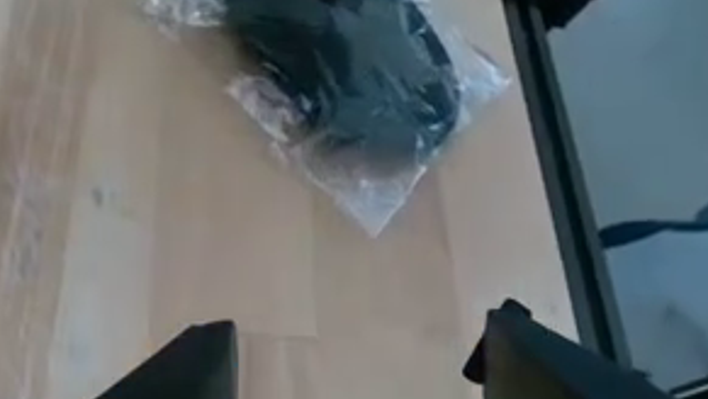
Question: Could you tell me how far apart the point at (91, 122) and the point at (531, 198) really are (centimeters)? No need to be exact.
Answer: About 15 centimeters, straight-line.

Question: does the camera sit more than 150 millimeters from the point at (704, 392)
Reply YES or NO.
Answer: YES

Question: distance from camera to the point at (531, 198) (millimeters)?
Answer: 279 millimeters, roughly.

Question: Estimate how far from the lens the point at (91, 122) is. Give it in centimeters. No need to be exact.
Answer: 22 centimeters from the camera.

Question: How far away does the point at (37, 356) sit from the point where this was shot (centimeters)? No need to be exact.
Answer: Close to 18 centimeters.

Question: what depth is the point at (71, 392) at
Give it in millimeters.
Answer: I'd estimate 179 millimeters.

